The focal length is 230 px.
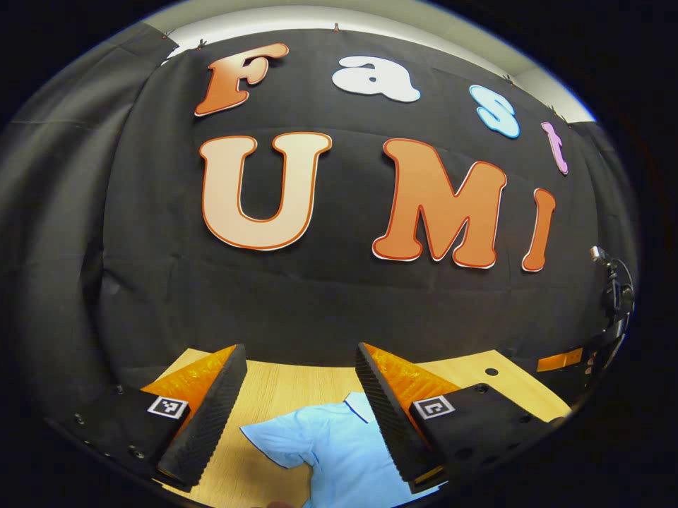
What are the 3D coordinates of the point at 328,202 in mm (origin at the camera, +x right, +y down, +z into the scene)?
(-21, -131, 499)

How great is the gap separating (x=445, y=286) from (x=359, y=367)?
463 millimetres

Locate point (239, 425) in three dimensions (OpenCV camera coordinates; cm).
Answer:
(-18.9, 41.6, 30.8)

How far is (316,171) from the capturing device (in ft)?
1.595

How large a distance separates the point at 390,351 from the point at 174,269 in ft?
2.177

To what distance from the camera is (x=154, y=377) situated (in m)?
0.418

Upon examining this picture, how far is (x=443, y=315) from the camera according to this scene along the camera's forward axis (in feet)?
1.768

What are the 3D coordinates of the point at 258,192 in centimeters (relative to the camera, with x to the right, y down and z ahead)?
(-18.9, -17.0, 50.2)

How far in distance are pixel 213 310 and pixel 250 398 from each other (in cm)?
29.3

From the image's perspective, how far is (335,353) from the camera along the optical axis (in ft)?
1.918

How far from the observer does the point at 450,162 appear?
0.480 m

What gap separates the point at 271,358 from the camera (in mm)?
575

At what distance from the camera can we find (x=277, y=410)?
1.285ft

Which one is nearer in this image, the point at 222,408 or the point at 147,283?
the point at 222,408

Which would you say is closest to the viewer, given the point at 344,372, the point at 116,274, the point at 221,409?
the point at 221,409

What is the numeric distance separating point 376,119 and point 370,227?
0.318 m

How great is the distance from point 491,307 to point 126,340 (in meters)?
1.067

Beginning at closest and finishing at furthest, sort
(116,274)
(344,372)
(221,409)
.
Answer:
(221,409) → (116,274) → (344,372)

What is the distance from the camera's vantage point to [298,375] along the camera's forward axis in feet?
1.816

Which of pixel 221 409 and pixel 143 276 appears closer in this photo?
pixel 221 409

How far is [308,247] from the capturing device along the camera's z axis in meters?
0.517

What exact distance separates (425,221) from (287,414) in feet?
1.943

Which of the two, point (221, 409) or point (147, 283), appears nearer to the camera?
point (221, 409)
